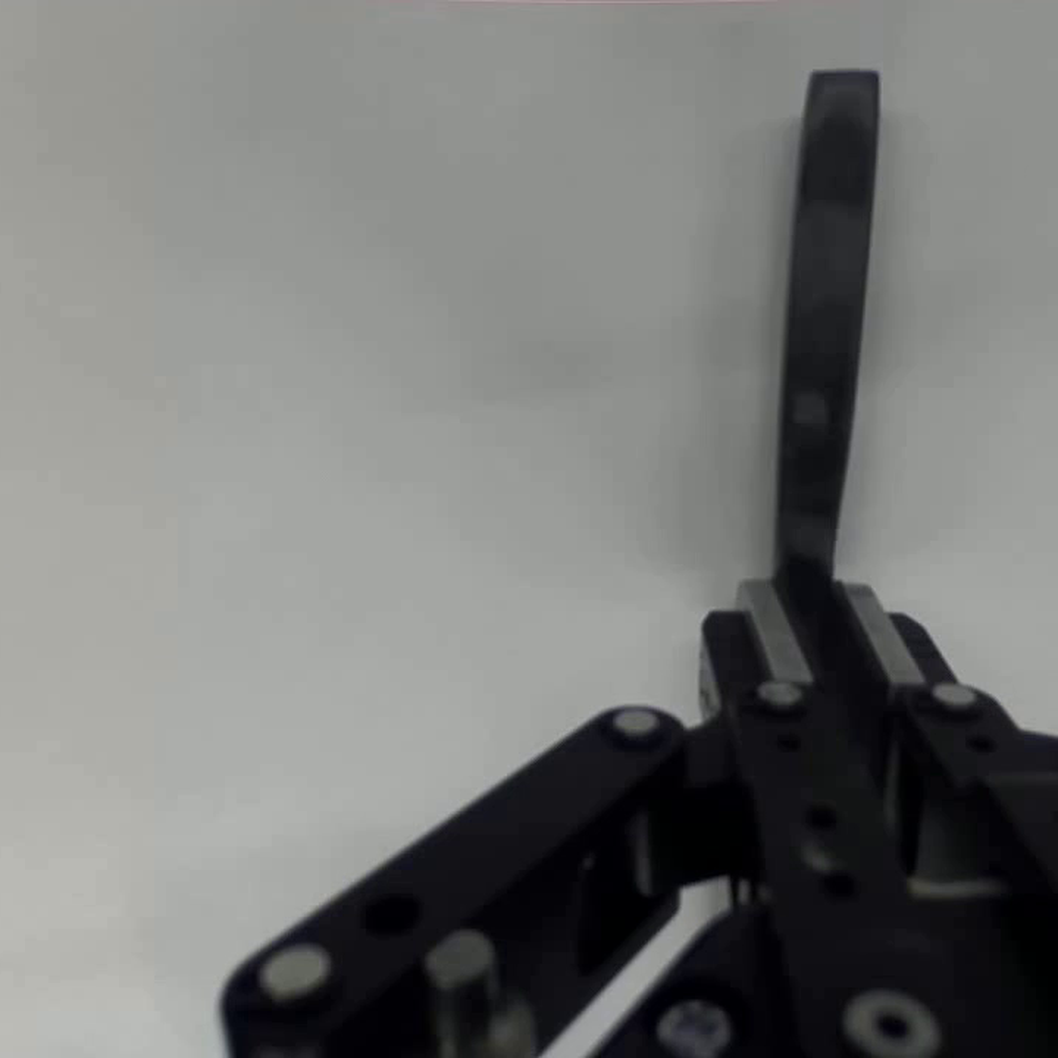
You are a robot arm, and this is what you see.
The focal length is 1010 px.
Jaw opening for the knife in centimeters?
1.1 centimeters
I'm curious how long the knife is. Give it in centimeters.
7.2 centimeters
